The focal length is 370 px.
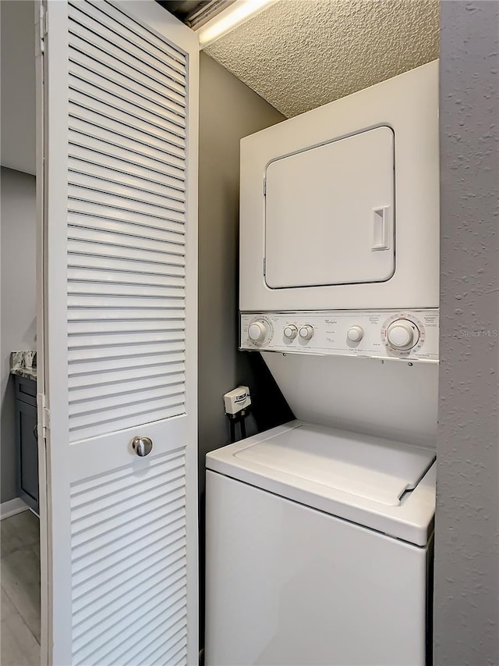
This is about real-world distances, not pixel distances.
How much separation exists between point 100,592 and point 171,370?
2.58 feet

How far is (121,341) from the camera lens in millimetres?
1295

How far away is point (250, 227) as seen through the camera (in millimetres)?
1690

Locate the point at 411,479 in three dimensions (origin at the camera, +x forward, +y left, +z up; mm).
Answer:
(1318, -581, -526)

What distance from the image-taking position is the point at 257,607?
138 cm

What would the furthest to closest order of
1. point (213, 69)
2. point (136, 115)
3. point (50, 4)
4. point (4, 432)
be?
point (4, 432), point (213, 69), point (136, 115), point (50, 4)

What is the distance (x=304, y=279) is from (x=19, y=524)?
116 inches

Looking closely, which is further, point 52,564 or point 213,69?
point 213,69

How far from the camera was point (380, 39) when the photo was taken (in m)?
1.60

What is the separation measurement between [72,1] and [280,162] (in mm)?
860

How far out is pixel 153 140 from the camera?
139 centimetres

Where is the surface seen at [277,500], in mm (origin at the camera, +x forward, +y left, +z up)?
(1313, -102, -597)

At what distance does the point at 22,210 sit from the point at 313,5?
2.83m

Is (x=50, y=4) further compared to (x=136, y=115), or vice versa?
(x=136, y=115)

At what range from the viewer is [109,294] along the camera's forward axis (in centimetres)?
126

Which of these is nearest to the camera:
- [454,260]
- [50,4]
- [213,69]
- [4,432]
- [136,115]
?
[454,260]

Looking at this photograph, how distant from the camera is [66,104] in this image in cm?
112

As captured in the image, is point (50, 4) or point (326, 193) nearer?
point (50, 4)

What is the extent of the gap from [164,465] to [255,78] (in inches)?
75.6

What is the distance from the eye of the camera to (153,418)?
1.42m

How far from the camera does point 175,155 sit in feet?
4.83

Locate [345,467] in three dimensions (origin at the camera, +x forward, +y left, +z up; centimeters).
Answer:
(142, -37, -52)

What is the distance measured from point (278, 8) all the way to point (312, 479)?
6.05 feet
